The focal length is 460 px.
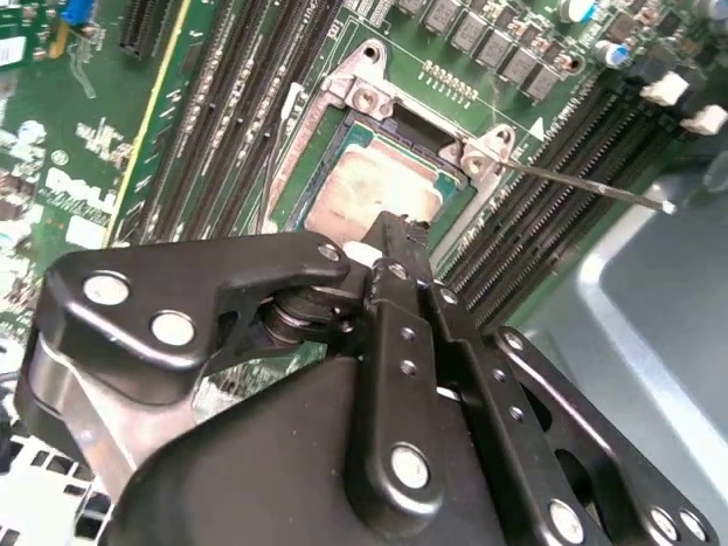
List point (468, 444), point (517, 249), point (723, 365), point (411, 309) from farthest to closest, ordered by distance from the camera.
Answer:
point (517, 249) → point (723, 365) → point (411, 309) → point (468, 444)

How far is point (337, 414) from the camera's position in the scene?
74 millimetres

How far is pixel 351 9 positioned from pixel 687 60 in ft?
0.378

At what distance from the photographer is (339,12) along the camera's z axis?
0.145 meters

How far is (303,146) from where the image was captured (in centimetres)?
16.7

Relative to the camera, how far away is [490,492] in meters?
0.075

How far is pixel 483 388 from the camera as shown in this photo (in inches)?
3.53

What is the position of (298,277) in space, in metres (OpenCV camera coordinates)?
(-0.014, 0.001, 0.101)

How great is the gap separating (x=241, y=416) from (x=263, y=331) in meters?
0.044

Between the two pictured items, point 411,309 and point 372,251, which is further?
point 372,251

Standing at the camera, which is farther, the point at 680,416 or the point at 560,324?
the point at 560,324

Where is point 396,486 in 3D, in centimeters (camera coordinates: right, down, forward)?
(0.4, 2.7, 5.9)

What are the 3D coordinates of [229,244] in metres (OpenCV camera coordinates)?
(-0.028, -0.006, 0.096)

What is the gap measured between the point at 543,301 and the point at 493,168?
71 mm

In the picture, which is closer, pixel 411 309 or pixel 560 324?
pixel 411 309

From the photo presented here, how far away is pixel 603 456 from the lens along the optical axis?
95 millimetres

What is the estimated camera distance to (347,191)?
0.561 feet

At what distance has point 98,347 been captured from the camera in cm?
6.4

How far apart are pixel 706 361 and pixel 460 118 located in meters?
0.110

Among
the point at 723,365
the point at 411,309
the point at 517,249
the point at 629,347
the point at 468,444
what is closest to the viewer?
the point at 468,444

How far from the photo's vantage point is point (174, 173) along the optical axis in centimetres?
17.0

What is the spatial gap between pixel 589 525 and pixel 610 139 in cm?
14.5

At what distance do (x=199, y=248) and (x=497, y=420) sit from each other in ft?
0.211
